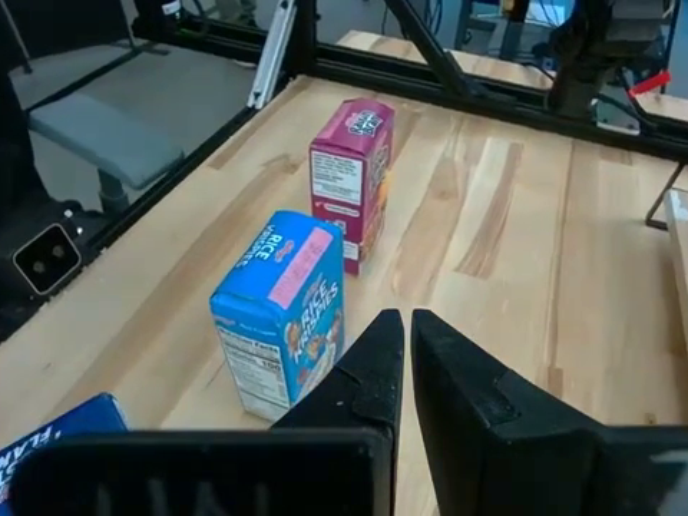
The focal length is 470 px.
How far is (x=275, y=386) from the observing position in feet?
0.852

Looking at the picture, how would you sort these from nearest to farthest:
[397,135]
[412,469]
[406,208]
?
[412,469], [406,208], [397,135]

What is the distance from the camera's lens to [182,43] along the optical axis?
0.721 metres

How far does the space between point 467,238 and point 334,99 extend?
0.295m

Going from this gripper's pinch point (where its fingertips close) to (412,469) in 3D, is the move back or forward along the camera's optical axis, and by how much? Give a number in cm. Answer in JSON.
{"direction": "forward", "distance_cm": 18.0}

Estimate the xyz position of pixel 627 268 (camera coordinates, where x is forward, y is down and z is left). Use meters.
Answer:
(0.410, 0.010, -0.259)

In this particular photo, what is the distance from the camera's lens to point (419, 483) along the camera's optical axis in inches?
11.11

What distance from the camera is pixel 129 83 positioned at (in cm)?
231.4

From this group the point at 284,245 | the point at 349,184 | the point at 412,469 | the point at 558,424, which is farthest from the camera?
the point at 349,184

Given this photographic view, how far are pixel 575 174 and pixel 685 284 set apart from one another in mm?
206

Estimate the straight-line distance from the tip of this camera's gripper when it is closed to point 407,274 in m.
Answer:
0.296

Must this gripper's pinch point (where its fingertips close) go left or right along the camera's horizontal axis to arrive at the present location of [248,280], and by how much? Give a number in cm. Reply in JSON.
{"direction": "left", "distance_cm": 6.2}

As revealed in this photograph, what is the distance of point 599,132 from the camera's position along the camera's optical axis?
1.807ft

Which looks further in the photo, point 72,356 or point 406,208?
point 406,208

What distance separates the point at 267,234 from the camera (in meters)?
0.251

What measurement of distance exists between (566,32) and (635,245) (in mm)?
261

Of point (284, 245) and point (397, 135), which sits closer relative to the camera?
point (284, 245)

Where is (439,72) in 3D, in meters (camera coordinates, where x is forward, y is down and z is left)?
(0.586, -0.236, -0.122)

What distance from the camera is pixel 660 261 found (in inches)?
16.44

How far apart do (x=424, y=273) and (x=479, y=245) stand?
2.57 inches

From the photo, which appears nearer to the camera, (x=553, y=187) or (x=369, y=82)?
(x=553, y=187)

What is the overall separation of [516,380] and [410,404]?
0.263 m

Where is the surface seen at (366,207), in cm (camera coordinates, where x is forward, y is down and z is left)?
(34.8, -3.8, -1.7)

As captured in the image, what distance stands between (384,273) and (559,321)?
0.487 feet

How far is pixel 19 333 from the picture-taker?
356 millimetres

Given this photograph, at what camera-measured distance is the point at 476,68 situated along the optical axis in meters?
0.688

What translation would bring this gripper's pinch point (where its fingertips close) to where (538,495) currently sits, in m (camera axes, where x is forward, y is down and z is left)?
(-0.065, 0.005, -0.002)
